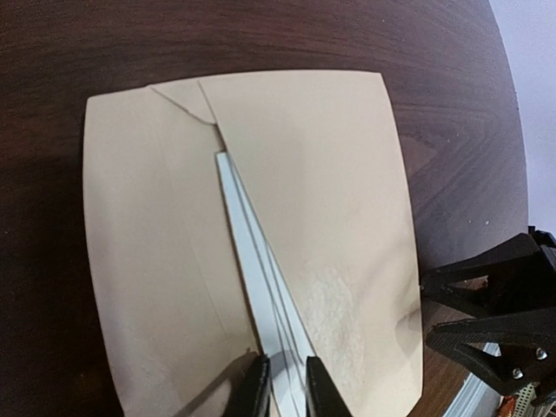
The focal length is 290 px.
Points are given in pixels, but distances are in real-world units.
Please estimate how far point <502, 268> lies from point <395, 260>.
about 0.072 m
Please estimate how far point <452, 62> lies from point <296, 76>.
about 0.183 m
Please estimate how far point <267, 314> lies from point <257, 360>.
about 0.016 m
Is point <160, 118> more distant from the camera than 0.09 m? Write 1 for yes and 0 for no.
0
Which one is deeper in the image, point <452, 62> or point <296, 76>?
point <452, 62>
